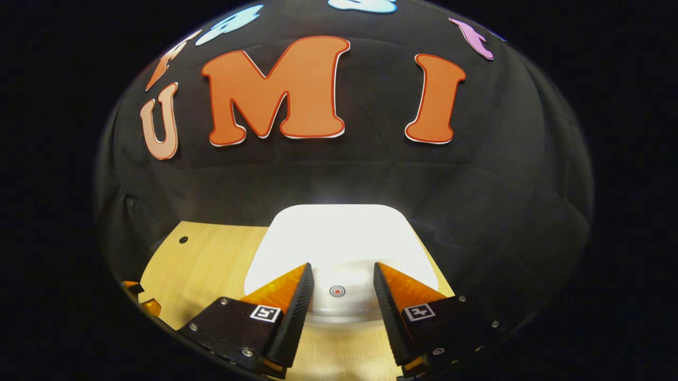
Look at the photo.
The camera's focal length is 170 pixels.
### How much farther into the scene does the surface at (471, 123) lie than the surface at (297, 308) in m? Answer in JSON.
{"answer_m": 0.257}

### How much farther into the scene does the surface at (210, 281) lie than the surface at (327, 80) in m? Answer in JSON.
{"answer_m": 0.045}

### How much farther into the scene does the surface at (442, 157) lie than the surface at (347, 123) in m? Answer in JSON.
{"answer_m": 0.076}

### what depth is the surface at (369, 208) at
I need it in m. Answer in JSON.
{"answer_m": 0.274}

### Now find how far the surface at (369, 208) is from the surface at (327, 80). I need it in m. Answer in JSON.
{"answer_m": 0.296}

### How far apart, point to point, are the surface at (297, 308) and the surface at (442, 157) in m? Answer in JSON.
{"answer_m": 0.511}

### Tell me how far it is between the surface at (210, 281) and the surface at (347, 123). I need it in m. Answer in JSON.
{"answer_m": 0.599}

